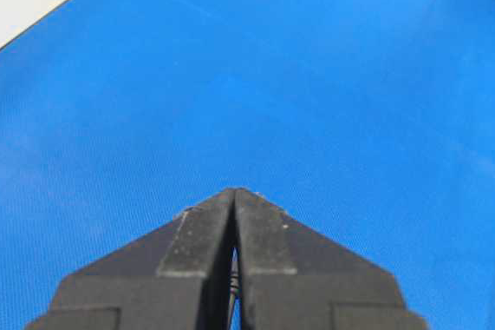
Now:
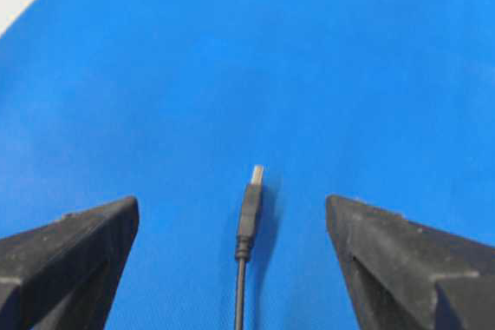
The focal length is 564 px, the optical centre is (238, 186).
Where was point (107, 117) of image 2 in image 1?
[120, 127]
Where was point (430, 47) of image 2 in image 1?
[435, 128]
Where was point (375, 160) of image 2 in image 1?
[372, 222]
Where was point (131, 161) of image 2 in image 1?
[137, 175]
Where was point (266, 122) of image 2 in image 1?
[273, 164]
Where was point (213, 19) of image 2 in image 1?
[237, 57]
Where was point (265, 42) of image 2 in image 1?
[283, 90]
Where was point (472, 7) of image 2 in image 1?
[477, 100]
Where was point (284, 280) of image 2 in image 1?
hidden
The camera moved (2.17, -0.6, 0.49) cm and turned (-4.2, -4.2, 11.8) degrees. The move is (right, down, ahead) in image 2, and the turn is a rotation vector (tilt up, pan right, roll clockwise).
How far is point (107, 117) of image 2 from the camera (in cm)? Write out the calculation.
Match in image 1: (120, 127)
Lens distortion: small
Corrected for the turn = (120, 127) rotated by (4.2, 4.2, -11.8) degrees = (148, 107)
Parallax in x = 148 − 107 = 41 px
Pixels from centre = 148 − 238 = -90 px
Depth = (focal length × move right − pixels from centre × move ahead) / parallax = (564 × 2.17 − (-90) × 0.49) / 41 = (1223.88 − (-44.1)) / 41 = 1267.98 / 41 = 30.9 cm
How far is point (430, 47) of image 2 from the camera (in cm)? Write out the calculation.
Match in image 1: (435, 128)
Lens distortion: small
Corrected for the turn = (435, 128) rotated by (4.2, 4.2, -11.8) degrees = (464, 39)
Parallax in x = 464 − 430 = 34 px
Pixels from centre = 464 − 238 = 226 px
Depth = (focal length × move right − pixels from centre × move ahead) / parallax = (564 × 2.17 − 226 × 0.49) / 34 = (1223.88 − 110.74) / 34 = 1113.14 / 34 = 32.7 cm
